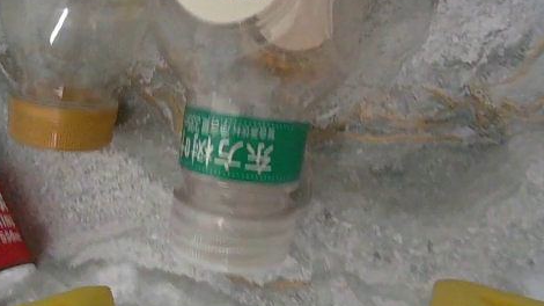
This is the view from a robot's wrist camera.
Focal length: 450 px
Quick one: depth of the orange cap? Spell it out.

sixteen centimetres

